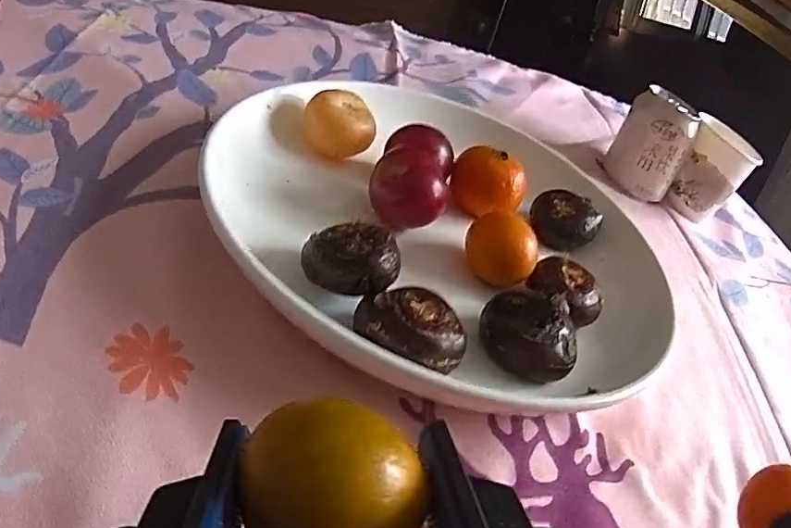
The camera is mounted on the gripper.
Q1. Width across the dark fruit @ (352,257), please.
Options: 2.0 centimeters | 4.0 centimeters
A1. 4.0 centimeters

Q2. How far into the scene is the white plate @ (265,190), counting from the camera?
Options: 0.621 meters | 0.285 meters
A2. 0.285 meters

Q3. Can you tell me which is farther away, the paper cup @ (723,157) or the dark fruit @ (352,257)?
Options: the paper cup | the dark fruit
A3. the paper cup

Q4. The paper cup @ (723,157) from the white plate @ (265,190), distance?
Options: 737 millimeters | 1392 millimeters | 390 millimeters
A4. 390 millimeters

